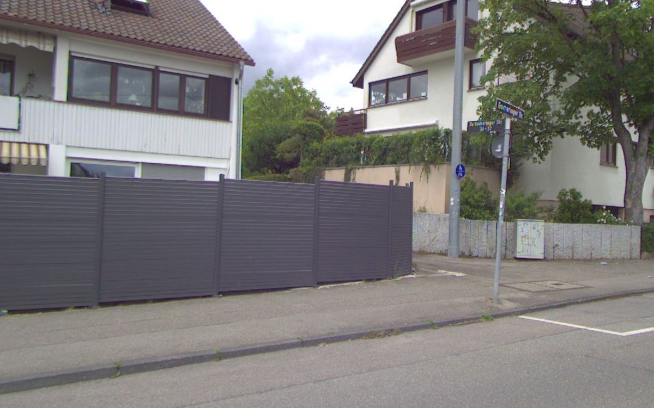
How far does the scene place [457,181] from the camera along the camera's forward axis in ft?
55.9

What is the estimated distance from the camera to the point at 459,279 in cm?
1043

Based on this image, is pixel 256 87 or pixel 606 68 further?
pixel 256 87

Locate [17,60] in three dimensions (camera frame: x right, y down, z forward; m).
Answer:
(-8.57, -3.82, 14.94)

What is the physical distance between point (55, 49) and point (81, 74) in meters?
5.17

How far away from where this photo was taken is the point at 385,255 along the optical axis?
35.5 feet

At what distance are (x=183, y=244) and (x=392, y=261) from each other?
4.37 metres

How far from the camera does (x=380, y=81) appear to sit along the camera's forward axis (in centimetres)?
2746

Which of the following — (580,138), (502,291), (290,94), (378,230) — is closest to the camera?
(502,291)

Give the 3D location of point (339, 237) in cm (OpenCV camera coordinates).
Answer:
(25, 60, 1010)

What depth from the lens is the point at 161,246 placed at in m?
8.43

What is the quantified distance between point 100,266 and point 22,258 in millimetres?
1010

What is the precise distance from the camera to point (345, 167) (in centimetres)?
2100

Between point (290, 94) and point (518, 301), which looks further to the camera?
point (290, 94)

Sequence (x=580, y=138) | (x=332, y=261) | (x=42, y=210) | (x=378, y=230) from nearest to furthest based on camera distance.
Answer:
(x=42, y=210)
(x=332, y=261)
(x=378, y=230)
(x=580, y=138)

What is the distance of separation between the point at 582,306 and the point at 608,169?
16.4 metres

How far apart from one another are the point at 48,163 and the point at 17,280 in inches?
289

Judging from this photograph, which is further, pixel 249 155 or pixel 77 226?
pixel 249 155

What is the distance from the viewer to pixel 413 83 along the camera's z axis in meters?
28.4

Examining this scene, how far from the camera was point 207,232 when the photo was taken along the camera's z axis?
28.8ft

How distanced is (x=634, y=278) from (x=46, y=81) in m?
14.9

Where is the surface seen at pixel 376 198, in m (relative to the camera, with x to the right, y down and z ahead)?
(0.99, -0.10, 10.60)

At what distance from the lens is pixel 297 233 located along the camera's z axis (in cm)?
960
